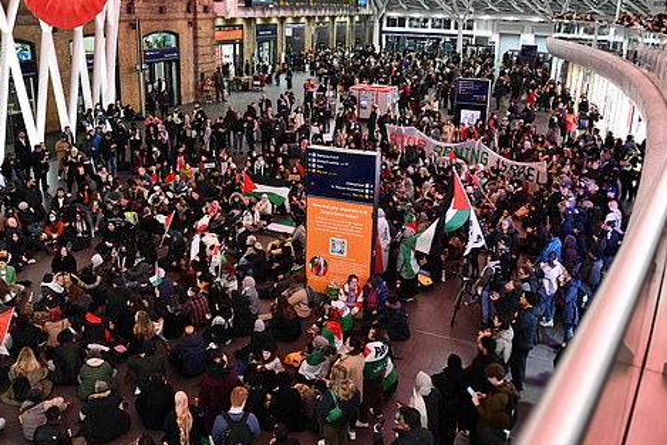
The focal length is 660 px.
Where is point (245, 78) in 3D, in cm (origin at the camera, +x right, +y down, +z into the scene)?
(-561, -914, 4121)

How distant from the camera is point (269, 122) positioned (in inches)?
936

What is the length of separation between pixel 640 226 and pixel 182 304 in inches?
403

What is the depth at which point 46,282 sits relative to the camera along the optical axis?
11.1 metres

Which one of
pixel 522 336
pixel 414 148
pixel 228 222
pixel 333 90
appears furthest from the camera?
pixel 333 90

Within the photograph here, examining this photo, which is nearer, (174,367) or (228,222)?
(174,367)

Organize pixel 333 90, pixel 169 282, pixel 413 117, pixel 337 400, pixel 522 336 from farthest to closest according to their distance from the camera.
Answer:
pixel 333 90 > pixel 413 117 > pixel 169 282 > pixel 522 336 > pixel 337 400

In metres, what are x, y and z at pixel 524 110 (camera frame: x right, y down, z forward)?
(8.24, -4.87, 28.39)

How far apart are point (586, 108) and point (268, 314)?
2022 centimetres

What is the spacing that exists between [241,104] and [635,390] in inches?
1405

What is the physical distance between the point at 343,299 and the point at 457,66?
37761 millimetres

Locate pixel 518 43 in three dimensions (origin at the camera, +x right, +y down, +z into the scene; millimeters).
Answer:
(19465, -18896, 68768)

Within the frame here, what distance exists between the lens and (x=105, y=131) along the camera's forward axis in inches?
843

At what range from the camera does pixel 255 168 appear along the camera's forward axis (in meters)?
18.9

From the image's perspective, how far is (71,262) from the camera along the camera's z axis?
12.4 m

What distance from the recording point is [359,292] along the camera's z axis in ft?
40.3

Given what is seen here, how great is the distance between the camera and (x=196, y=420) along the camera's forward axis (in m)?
8.41

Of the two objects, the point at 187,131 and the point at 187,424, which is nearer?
the point at 187,424

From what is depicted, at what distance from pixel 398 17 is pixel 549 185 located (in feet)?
203

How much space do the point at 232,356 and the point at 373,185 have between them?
13.9 feet

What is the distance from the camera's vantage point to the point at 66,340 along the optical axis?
9794 mm

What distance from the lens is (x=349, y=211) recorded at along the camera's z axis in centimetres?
1304
